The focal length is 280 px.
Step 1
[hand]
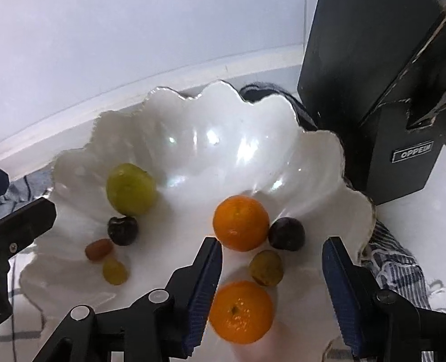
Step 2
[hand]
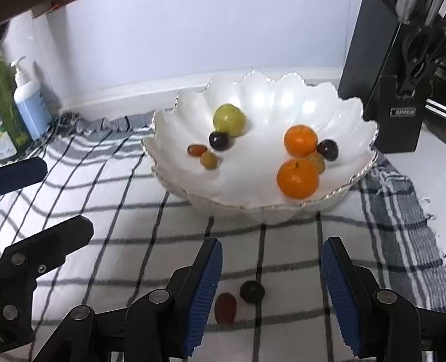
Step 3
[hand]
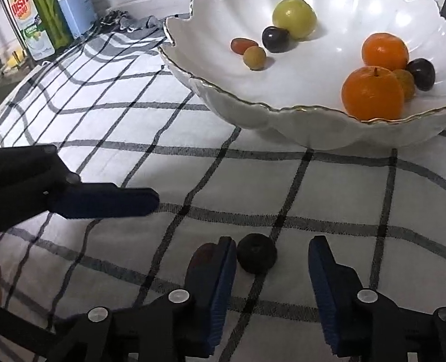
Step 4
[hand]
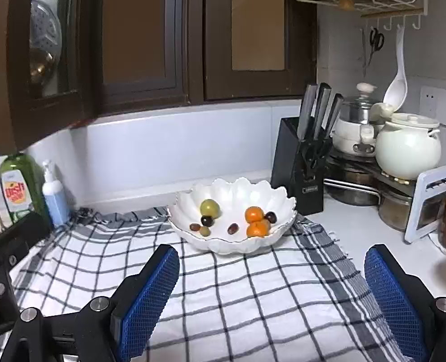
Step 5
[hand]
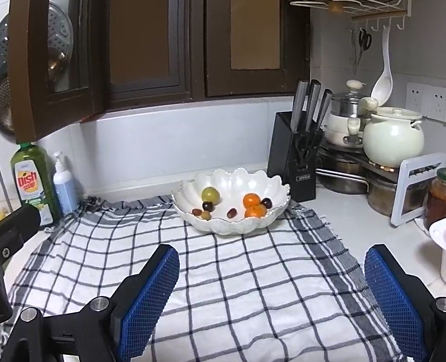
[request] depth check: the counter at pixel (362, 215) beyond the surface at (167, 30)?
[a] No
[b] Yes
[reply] [a] No
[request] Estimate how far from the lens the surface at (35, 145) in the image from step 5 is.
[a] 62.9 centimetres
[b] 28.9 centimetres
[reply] [a] 62.9 centimetres
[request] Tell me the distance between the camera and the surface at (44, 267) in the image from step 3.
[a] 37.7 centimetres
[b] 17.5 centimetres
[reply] [b] 17.5 centimetres
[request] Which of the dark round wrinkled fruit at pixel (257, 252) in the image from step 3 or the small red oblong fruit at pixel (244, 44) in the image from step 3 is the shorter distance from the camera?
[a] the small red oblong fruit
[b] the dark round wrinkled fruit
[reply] [b] the dark round wrinkled fruit
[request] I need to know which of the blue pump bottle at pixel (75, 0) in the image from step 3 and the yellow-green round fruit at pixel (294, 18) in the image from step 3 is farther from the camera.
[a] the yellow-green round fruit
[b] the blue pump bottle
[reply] [b] the blue pump bottle
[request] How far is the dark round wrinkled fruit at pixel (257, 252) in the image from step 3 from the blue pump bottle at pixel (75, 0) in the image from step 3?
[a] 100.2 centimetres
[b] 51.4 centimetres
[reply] [b] 51.4 centimetres
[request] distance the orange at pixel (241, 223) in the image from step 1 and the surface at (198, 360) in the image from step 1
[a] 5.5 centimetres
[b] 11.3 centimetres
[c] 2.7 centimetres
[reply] [b] 11.3 centimetres
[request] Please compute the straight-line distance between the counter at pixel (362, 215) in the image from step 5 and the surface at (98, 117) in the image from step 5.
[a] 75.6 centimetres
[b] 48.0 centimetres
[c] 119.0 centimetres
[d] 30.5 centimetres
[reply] [a] 75.6 centimetres
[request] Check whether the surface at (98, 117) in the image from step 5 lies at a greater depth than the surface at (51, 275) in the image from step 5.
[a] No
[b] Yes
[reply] [b] Yes
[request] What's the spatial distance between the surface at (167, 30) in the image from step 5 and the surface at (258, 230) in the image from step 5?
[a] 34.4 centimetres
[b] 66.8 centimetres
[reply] [b] 66.8 centimetres
